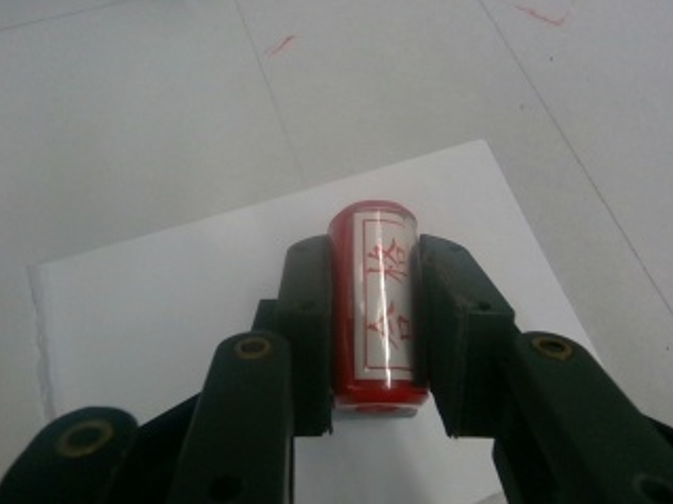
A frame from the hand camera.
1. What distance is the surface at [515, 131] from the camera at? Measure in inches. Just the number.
6.3
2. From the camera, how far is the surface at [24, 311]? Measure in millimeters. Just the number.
133
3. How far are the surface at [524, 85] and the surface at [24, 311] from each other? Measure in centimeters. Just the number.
18.3
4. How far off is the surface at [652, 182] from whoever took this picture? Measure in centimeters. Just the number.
15.6
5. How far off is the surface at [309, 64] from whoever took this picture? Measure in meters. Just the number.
0.169
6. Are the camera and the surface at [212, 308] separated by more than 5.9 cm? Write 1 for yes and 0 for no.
1
